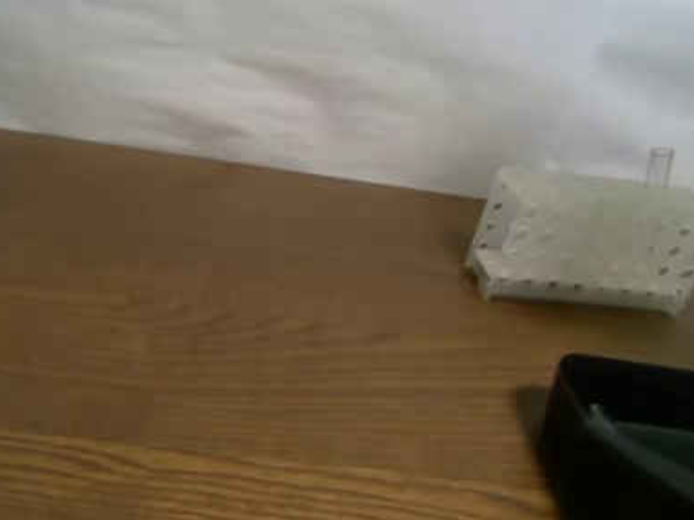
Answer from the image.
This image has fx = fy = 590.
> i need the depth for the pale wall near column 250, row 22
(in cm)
Maybe 55.5 cm.
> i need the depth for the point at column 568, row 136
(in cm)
Maybe 64.3 cm.
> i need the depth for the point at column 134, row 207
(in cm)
Maybe 50.1 cm.
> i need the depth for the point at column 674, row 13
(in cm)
Maybe 58.7 cm.
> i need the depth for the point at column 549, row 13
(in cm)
Maybe 57.7 cm.
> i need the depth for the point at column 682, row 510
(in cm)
Maybe 7.6 cm.
